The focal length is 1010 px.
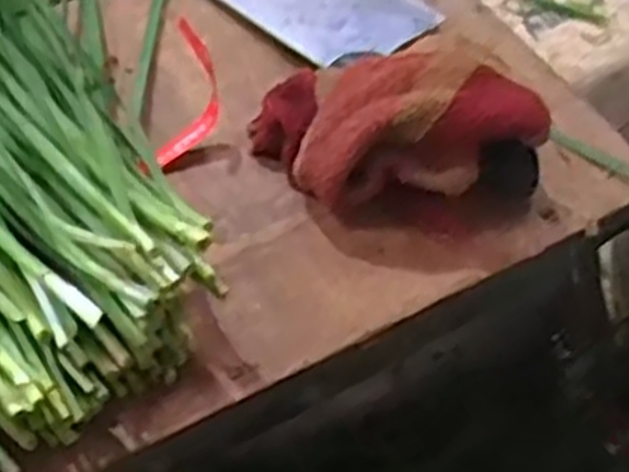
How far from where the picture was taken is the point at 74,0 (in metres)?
0.583

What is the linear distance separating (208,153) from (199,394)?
142mm

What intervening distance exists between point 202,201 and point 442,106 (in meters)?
0.124

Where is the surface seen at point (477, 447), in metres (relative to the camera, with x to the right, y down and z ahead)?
(0.124, 0.161, 0.762)

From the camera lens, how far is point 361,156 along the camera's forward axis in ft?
1.530

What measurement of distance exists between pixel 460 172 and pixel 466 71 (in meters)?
0.045

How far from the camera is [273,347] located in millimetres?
451

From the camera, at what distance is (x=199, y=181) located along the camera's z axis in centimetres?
50.8

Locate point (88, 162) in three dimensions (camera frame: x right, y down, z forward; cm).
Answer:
(-9.1, -2.9, 41.2)

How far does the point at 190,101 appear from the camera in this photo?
0.545 metres

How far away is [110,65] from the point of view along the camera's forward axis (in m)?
0.556

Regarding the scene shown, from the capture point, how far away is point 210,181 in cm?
50.9

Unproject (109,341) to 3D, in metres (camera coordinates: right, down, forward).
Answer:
(-0.085, 0.044, 0.417)

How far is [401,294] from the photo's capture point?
0.473 metres

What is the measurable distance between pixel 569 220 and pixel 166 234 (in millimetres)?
209

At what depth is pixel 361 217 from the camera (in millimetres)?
496
